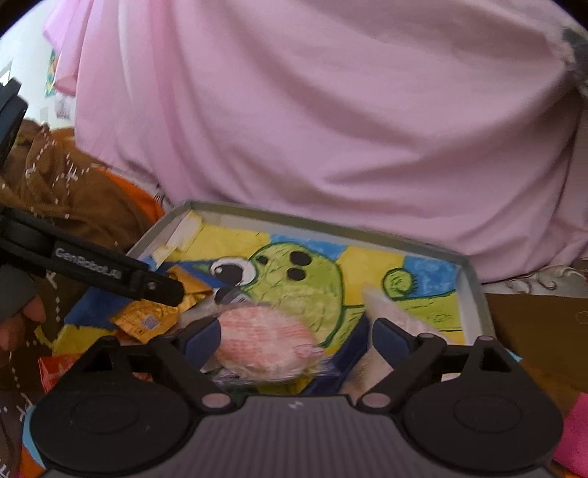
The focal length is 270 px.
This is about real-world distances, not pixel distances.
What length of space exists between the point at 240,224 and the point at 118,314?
0.179 m

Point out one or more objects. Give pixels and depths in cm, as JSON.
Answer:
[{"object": "grey tray", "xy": [473, 294], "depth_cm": 23.6}, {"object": "pink round cake packet", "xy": [262, 341], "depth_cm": 17.9}]

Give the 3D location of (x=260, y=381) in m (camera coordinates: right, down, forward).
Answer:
(-0.024, 0.081, 0.161)

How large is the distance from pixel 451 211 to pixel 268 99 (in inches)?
9.46

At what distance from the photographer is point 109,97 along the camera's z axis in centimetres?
29.2

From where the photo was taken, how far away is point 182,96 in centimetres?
28.4

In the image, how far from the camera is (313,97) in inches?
10.23

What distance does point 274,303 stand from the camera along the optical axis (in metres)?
0.251

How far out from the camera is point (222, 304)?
0.805 ft

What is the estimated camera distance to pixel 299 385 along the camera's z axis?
16.5cm

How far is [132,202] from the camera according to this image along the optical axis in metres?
0.278

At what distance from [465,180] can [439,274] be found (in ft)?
0.361

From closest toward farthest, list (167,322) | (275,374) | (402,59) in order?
(275,374)
(167,322)
(402,59)

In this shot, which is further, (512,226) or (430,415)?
(512,226)

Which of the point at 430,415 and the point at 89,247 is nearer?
the point at 430,415

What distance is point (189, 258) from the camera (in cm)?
29.0

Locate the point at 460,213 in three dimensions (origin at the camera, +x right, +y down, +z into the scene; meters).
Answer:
(0.182, -0.047, 0.264)

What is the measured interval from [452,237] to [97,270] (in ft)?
1.029
